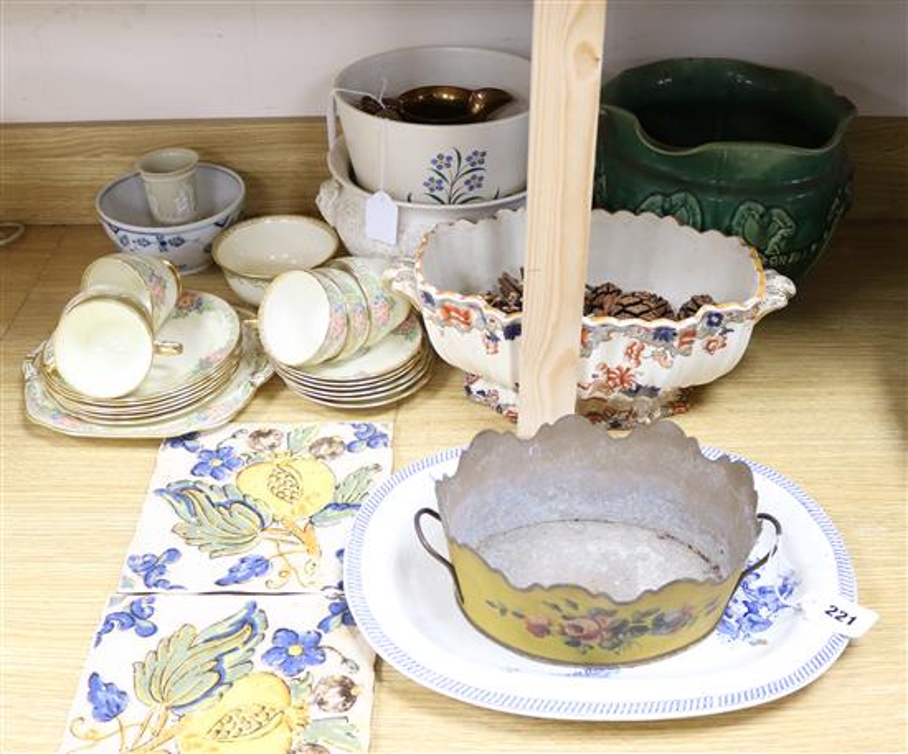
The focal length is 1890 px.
**Question:** Which thing is bigger actually, the floral ironstone bowl at [608, 345] or the green glazed planter?
**Answer:** the floral ironstone bowl

**Question:** Which is closest to the camera between the large white platter and the shallow white bowl at [410, 215]?
**Answer:** the large white platter

**Question:** Longest side of the large white platter — how long (m)?
**Answer:** approximately 0.42 m

**Question:** Tell me how long the yellow toleware basket is, end to end. Give it in m.
**Answer:** approximately 0.32 m

